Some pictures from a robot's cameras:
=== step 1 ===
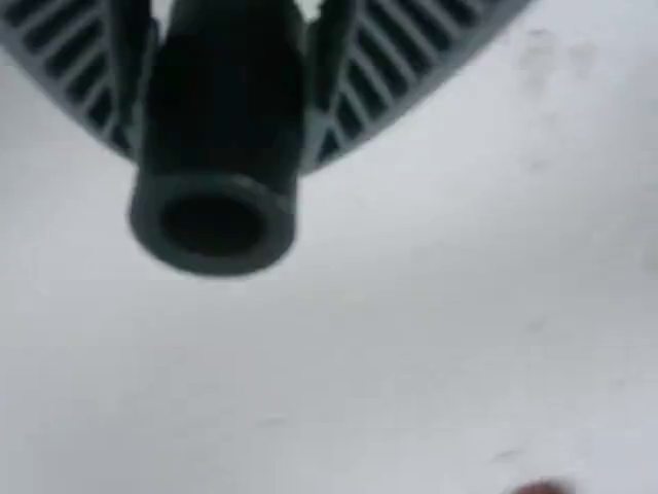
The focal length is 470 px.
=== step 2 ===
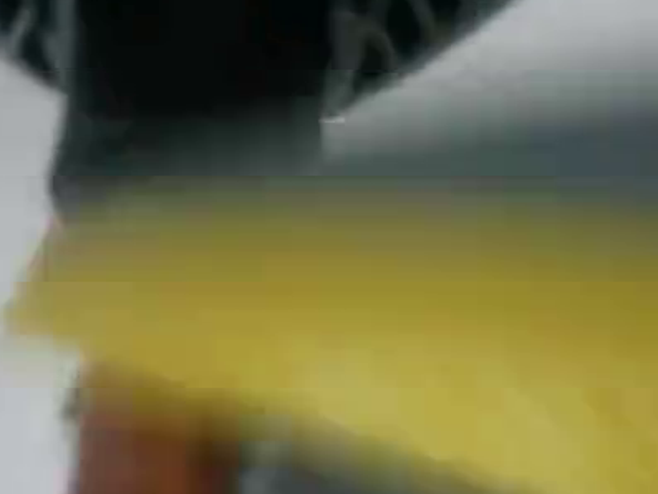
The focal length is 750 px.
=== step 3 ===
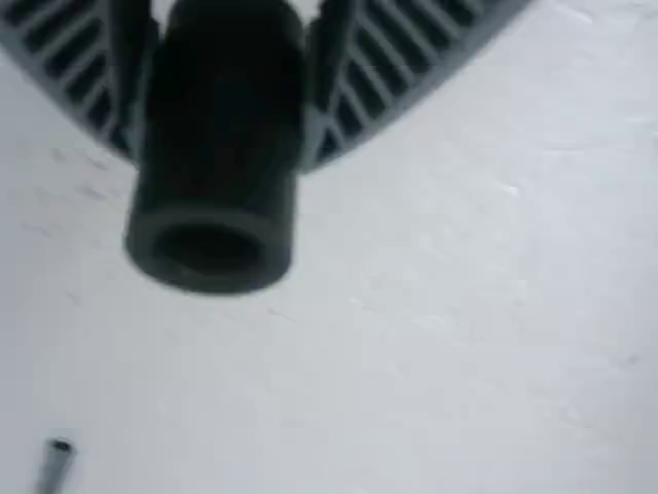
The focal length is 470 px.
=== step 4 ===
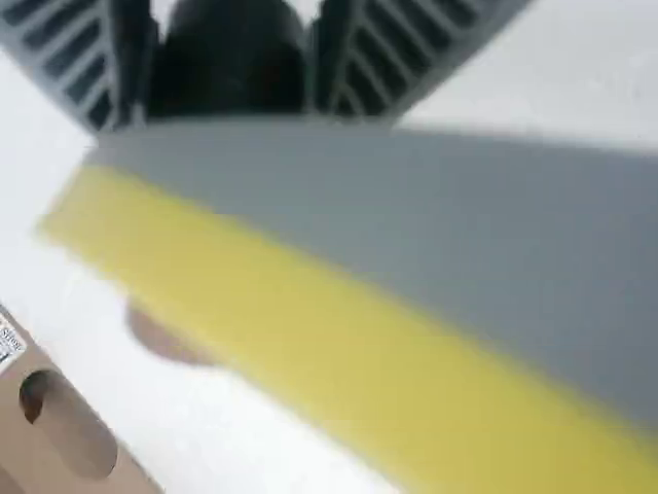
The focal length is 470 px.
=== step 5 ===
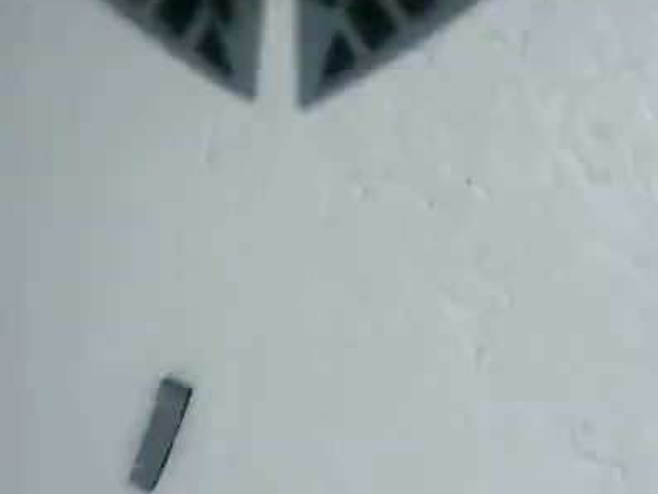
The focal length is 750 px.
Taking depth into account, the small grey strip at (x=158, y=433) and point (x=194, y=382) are 2.5cm apart.
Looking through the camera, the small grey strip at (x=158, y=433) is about 31.8cm away.
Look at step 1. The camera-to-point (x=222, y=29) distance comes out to 6.6cm.
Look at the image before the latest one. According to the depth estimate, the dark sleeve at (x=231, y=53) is 8.3cm from the camera.
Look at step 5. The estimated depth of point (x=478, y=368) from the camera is 32.0cm.
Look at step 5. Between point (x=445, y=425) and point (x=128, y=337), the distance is 13.9cm.
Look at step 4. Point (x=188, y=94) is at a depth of 8.3cm.
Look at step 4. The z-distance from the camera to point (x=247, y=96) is 8.2cm.
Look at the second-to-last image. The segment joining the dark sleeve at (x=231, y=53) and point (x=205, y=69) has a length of 0.6cm.
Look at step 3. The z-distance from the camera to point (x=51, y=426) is 23.6cm.
